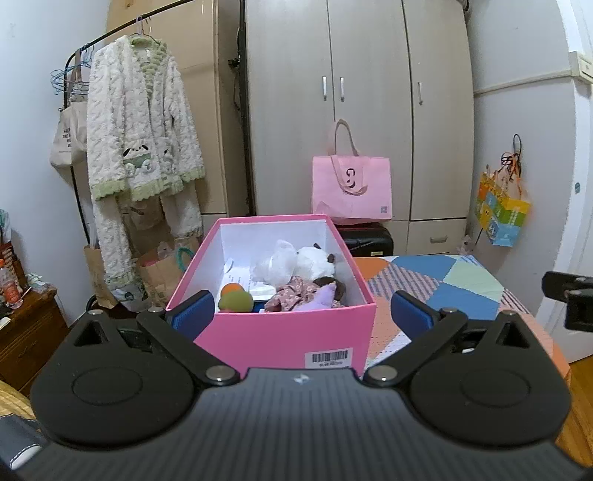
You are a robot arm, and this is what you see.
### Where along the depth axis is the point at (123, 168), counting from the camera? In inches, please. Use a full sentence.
The depth of the point at (123, 168) is 29.9 in.

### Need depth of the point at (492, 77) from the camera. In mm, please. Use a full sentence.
The point at (492, 77) lies at roughly 871 mm from the camera.

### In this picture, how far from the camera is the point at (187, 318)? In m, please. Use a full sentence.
Along the camera's viewing axis, the point at (187, 318) is 0.105 m out.

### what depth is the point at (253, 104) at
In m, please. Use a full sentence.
The point at (253, 104) sits 1.052 m from the camera.

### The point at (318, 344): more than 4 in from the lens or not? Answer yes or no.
yes

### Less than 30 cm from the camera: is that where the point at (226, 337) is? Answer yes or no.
yes

